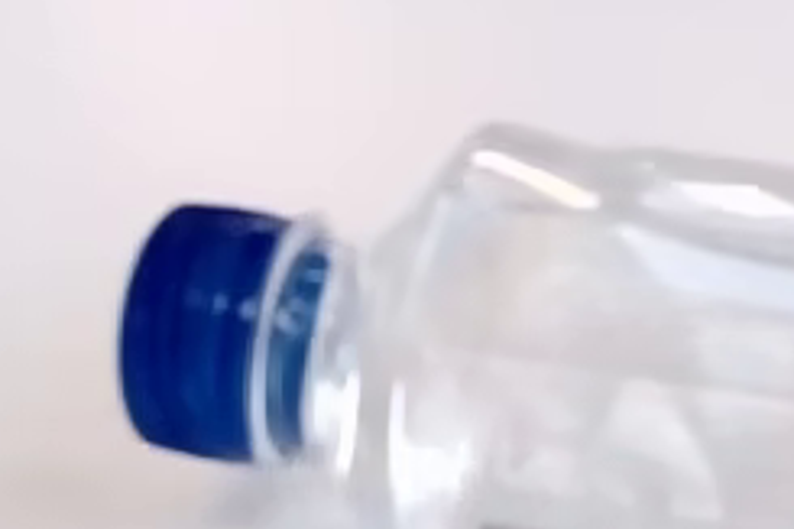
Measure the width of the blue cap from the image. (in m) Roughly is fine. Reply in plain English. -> Close to 0.02 m.
